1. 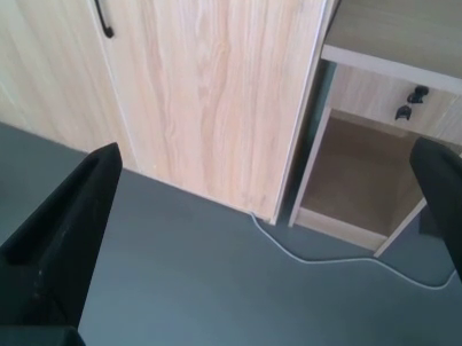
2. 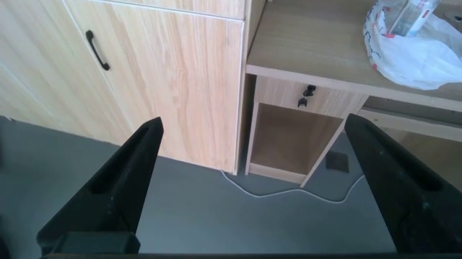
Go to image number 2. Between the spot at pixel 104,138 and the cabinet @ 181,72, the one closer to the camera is the cabinet @ 181,72.
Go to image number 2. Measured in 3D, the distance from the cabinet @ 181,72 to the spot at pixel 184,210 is 639 mm.
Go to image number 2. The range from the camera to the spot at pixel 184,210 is 1034 mm.
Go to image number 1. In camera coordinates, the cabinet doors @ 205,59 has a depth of 695 mm.
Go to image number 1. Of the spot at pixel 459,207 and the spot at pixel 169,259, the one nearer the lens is the spot at pixel 459,207.
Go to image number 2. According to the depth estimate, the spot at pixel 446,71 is 491 mm from the camera.
